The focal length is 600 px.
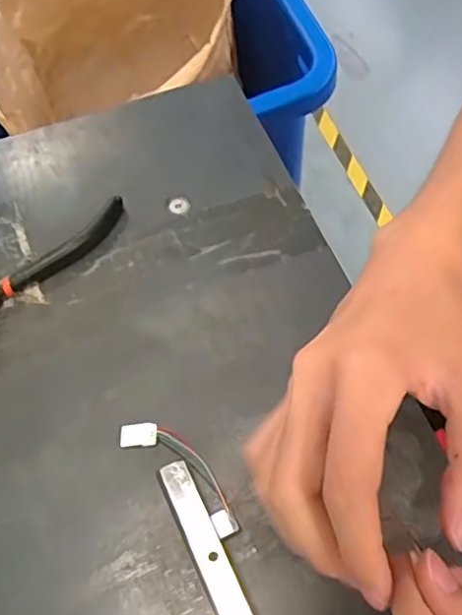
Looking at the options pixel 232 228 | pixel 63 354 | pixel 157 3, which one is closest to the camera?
pixel 63 354

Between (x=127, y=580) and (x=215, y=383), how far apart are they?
105 mm

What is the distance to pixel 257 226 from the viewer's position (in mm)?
376

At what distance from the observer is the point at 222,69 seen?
72.5cm

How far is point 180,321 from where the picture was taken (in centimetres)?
34.3

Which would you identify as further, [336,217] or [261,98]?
[336,217]

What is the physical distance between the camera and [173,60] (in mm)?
1025

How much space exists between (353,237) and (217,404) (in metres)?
1.157

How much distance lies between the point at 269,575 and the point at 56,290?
20.0cm

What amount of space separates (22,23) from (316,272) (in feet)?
2.197

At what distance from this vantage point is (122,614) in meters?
0.271

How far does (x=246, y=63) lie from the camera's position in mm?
855

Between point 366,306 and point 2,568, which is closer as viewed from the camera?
point 366,306

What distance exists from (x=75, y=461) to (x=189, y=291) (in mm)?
112

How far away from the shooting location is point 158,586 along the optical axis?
10.85 inches

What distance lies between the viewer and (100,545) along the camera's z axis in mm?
289

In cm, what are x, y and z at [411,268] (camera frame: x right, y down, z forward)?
(8.1, -1.8, 26.3)

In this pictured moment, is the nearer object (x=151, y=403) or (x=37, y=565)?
(x=37, y=565)

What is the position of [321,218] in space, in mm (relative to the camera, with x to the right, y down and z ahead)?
(216, -208, 1421)

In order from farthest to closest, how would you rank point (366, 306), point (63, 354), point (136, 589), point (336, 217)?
point (336, 217) → point (63, 354) → point (136, 589) → point (366, 306)

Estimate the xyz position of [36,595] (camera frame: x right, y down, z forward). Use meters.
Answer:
(-0.090, 0.134, 0.280)

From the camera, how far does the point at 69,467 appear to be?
30.7 cm

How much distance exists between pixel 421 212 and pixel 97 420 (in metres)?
0.198
